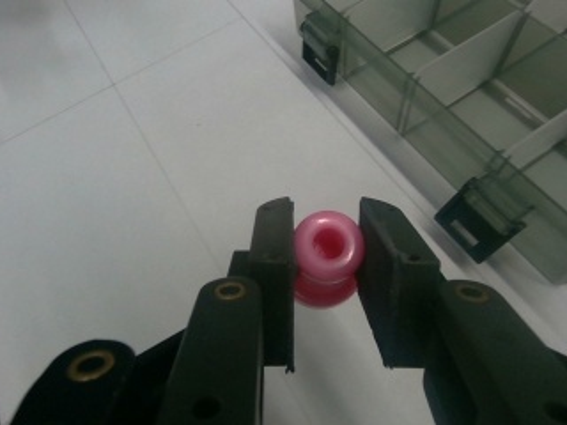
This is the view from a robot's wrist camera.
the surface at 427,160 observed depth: 7.2 in
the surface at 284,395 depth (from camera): 6.0 in
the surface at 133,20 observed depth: 10.2 in
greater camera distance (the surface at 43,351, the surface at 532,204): The surface at 43,351
